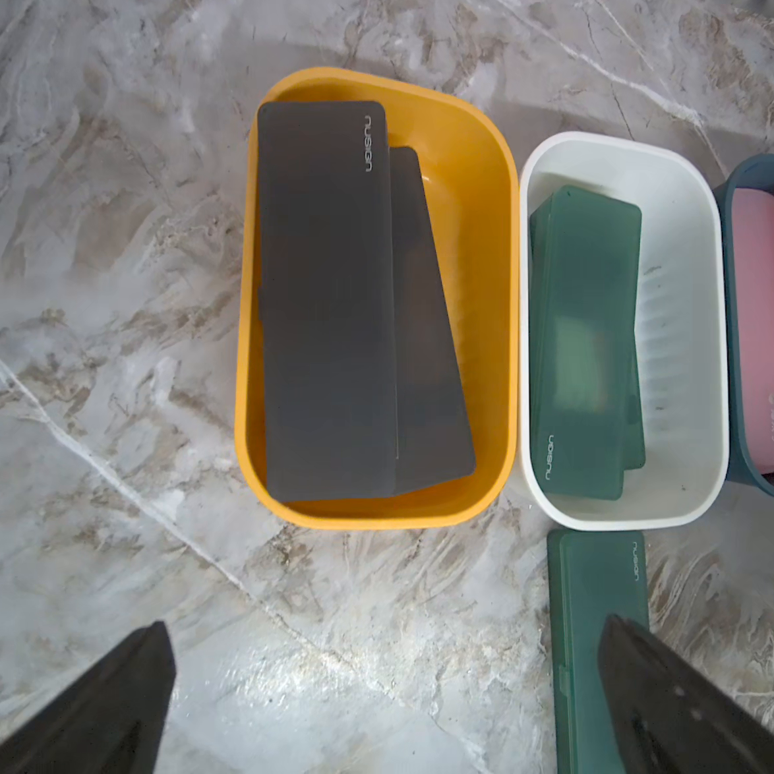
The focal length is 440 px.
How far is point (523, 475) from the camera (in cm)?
27.2
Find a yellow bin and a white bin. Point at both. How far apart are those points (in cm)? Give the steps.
Yellow bin: pixel (453, 135), depth ≈ 28.9 cm
White bin: pixel (646, 176), depth ≈ 32.0 cm
Offset across the image ≈ 14.5 cm
Depth offset = 32.0 − 28.9 = 3.1 cm
Straight-line distance = √(offset across the image² + depth offset²) = √(14.5² + 3.1²) = 14.8 cm
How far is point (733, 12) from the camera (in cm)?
42.1
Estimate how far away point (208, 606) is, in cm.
28.1
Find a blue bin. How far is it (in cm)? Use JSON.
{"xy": [773, 173], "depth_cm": 34.2}
